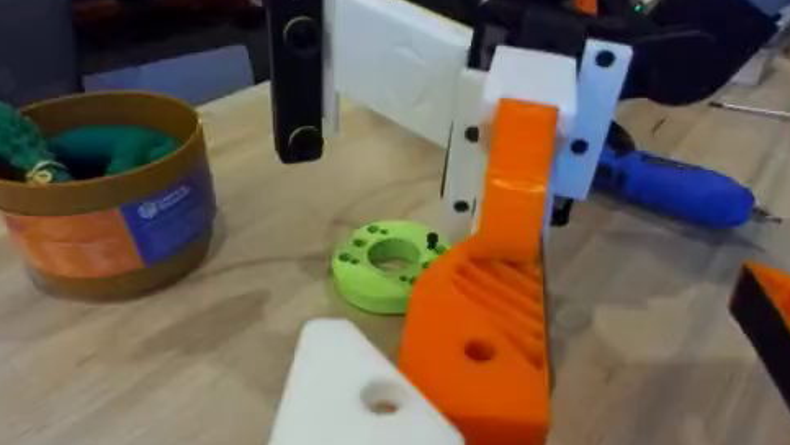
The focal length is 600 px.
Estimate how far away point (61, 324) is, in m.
0.39
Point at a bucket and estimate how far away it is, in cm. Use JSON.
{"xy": [89, 192], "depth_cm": 34.7}
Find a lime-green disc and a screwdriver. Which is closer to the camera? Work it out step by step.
Lime-green disc: at (383, 265), depth ≈ 44.5 cm
Screwdriver: at (679, 192), depth ≈ 49.4 cm
Compare the depths: 44.5 < 49.4
Closer to the camera: lime-green disc
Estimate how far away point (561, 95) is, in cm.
20.0
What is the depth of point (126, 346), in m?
0.38
